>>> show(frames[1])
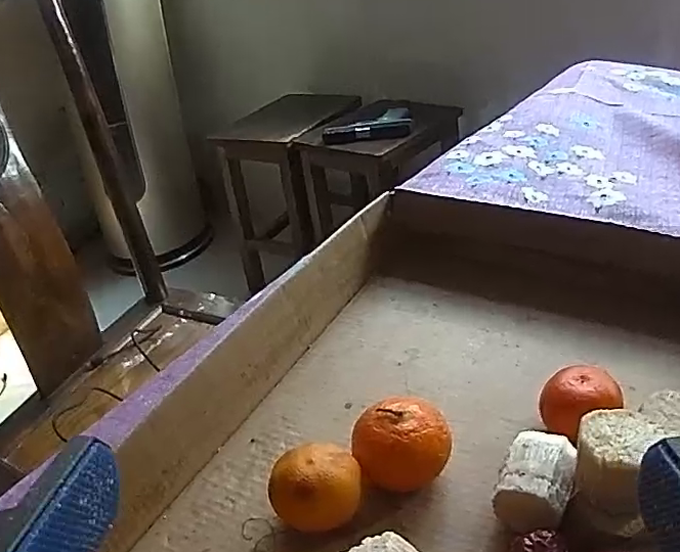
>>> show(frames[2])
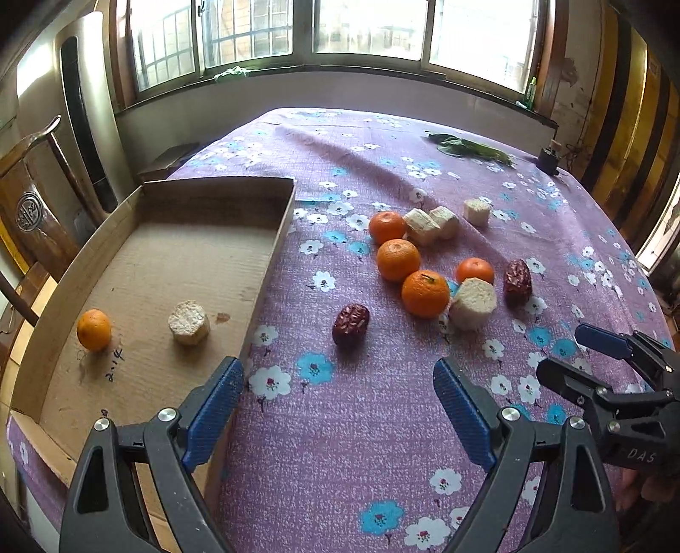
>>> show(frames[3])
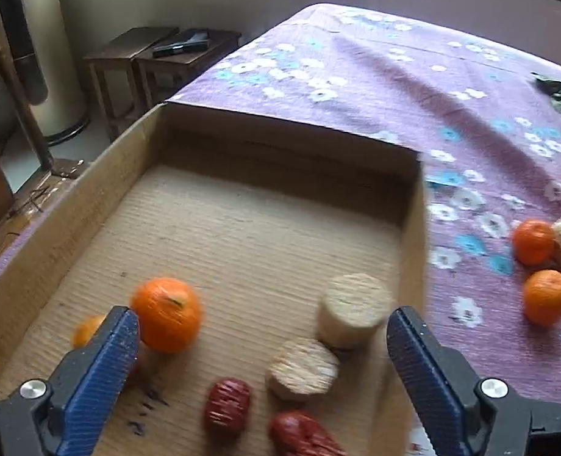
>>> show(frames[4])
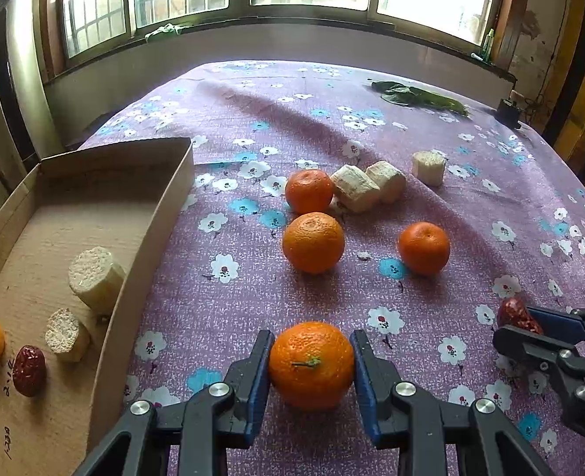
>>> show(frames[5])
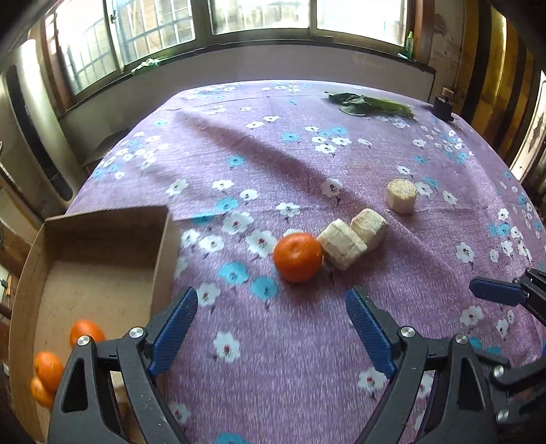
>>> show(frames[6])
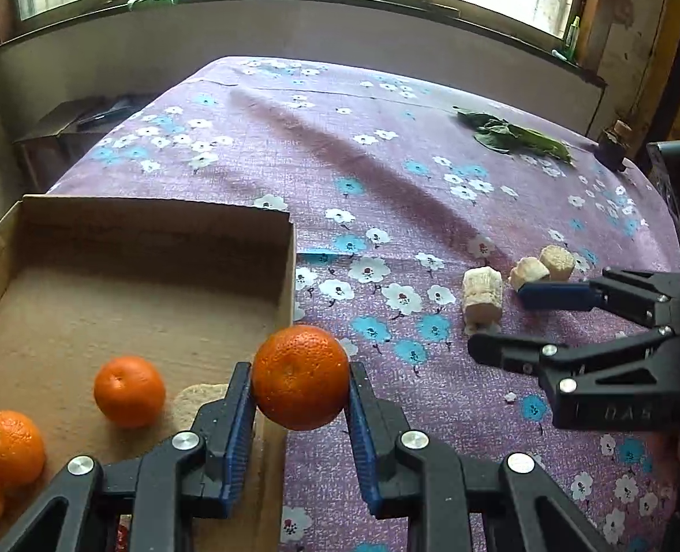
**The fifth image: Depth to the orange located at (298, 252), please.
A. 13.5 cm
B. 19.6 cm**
A.

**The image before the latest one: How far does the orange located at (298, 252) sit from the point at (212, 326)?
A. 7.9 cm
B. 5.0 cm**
A.

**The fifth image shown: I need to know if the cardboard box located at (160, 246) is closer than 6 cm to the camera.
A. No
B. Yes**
A.

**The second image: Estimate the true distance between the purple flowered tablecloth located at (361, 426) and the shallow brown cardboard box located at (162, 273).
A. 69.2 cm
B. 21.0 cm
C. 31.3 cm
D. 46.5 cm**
B.

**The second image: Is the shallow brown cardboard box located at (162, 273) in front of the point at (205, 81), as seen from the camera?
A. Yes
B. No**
A.

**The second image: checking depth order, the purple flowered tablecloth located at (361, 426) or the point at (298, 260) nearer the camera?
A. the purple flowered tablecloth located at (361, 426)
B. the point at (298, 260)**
A.

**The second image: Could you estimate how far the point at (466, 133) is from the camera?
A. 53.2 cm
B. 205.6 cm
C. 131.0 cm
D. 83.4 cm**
A.

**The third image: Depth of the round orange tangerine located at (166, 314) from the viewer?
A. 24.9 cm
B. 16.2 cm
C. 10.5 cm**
B.

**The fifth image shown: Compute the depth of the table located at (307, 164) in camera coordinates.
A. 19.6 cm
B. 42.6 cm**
A.

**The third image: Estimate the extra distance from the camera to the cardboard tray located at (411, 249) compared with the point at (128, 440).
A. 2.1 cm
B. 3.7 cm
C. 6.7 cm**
C.

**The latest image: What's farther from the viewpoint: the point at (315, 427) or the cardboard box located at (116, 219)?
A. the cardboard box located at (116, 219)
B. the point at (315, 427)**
A.

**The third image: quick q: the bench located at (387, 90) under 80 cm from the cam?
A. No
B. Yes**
B.

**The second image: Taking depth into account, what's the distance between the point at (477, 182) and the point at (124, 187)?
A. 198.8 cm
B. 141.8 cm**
A.

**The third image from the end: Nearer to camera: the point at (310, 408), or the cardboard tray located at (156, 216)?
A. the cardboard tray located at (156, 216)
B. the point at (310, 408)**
B.

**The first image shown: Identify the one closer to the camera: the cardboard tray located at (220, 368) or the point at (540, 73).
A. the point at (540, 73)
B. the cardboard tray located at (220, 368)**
B.

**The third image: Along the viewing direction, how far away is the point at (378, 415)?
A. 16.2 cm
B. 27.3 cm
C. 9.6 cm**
A.

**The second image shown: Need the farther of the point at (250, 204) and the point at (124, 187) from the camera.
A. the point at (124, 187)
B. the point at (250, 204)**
A.

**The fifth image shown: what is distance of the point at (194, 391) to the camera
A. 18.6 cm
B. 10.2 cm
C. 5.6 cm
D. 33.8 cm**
B.

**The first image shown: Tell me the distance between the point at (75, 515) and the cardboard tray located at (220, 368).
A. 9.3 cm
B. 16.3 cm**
B.

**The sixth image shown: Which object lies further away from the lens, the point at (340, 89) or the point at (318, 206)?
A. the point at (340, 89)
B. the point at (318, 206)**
A.

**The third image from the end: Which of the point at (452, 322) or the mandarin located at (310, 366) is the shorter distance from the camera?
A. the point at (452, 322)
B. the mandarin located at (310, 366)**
B.

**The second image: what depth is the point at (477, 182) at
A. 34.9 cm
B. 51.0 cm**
A.

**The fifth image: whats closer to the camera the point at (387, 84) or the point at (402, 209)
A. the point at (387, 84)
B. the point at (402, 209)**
B.

